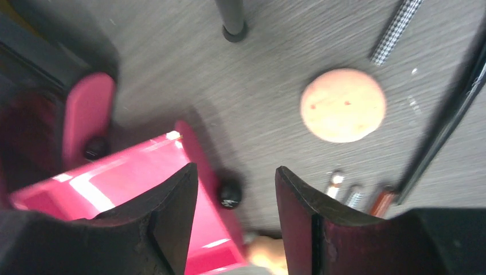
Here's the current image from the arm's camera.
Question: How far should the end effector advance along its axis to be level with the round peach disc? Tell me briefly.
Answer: Something like 5.6 centimeters.

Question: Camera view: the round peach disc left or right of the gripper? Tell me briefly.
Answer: Right, no doubt.

